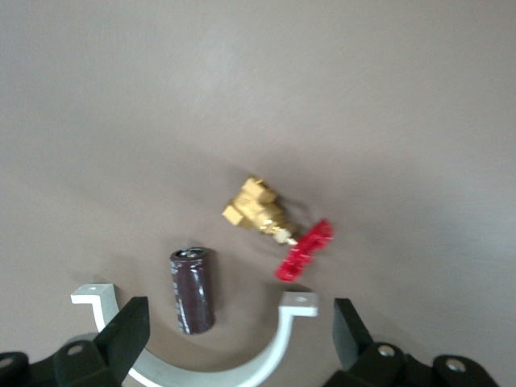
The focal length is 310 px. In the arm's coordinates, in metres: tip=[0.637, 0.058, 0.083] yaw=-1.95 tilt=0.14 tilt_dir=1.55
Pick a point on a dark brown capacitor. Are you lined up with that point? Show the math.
Dark brown capacitor: at (192, 289)
Where the gripper would land: (261, 259)
Offset right in the image ~ -0.050 m
Offset up in the image ~ -0.016 m
Image right, in the arm's axes = (cos(yaw), sin(yaw)) = (cos(-1.95), sin(-1.95)) = (-0.370, -0.929)
Image up, in the arm's axes = (-sin(yaw), cos(yaw)) = (0.929, -0.370)
Move = offset right * image right + offset up * image up = -0.050 * (-0.370, -0.929) + (-0.016) * (0.929, -0.370) = (0.004, 0.052) m
Target = tip + move = (0.637, 0.058) + (0.004, 0.052) = (0.641, 0.110) m
Distance to move = sqrt(0.004**2 + 0.052**2) = 0.052 m
Lined up (within 0.02 m)? 0.052 >= 0.02, so no
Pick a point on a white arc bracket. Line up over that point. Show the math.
White arc bracket: at (270, 351)
Where the gripper would land: (261, 259)
Offset right in the image ~ 0.008 m
Offset up in the image ~ -0.068 m
Image right, in the arm's axes = (cos(yaw), sin(yaw)) = (cos(-1.95), sin(-1.95)) = (-0.370, -0.929)
Image up, in the arm's axes = (-sin(yaw), cos(yaw)) = (0.929, -0.370)
Move = offset right * image right + offset up * image up = 0.008 * (-0.370, -0.929) + (-0.068) * (0.929, -0.370) = (-0.066, 0.018) m
Target = tip + move = (0.637, 0.058) + (-0.066, 0.018) = (0.571, 0.076) m
Distance to move = sqrt((-0.066)**2 + 0.018**2) = 0.068 m
Lined up before moving (within 0.02 m)? 0.068 >= 0.02, so no
